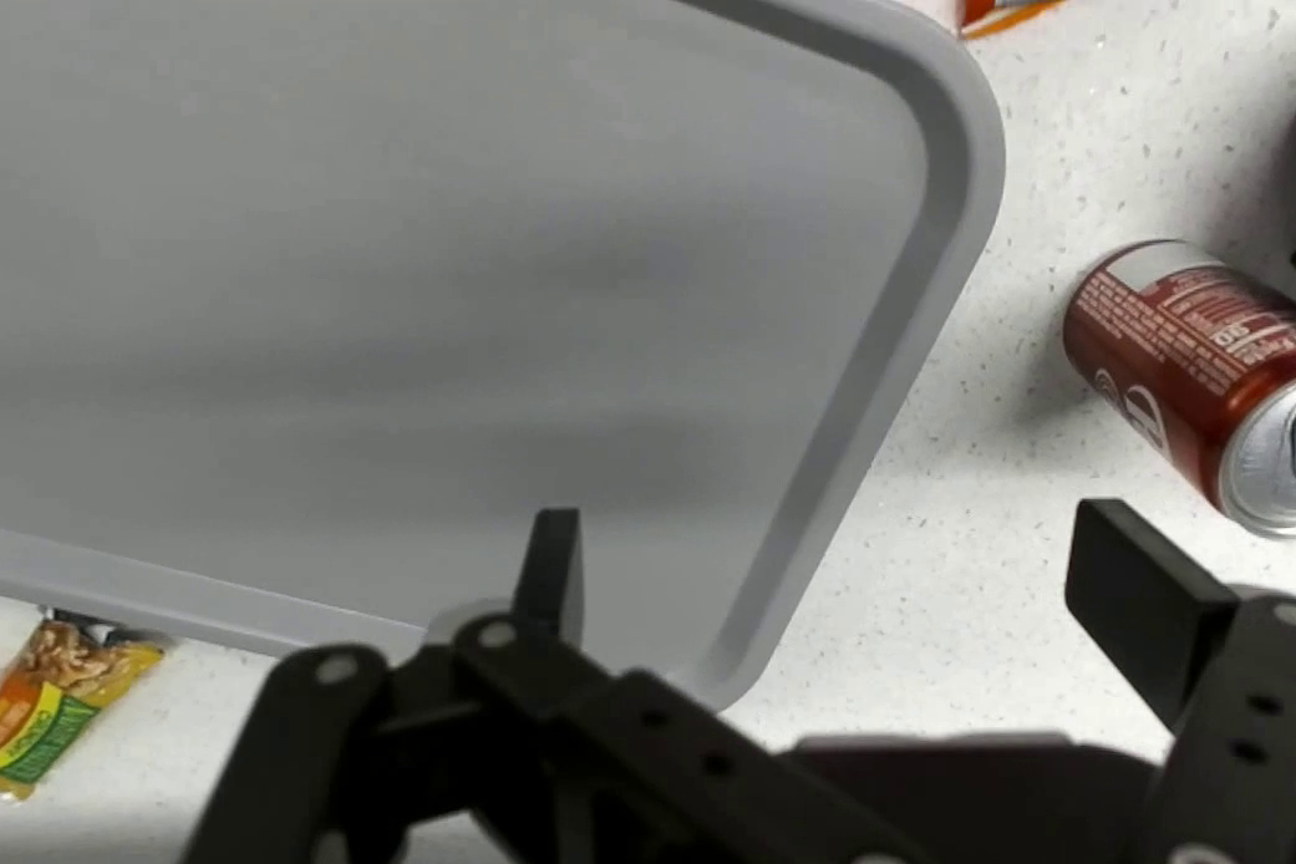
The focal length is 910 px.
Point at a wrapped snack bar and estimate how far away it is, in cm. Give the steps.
Position in the image: (36, 710)
Opposite edges: (3, 673), (80, 737)
Size in pixels = sqrt((80 - 3)^2 + (737 - 673)^2) = 100 px
Physical size: about 4.0 cm
Depth = focal length * physical size / size in pixels = 910 * 4.0 / 100 = 36.4 cm
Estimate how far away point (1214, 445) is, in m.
0.243
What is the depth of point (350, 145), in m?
0.293
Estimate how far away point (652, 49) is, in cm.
28.0
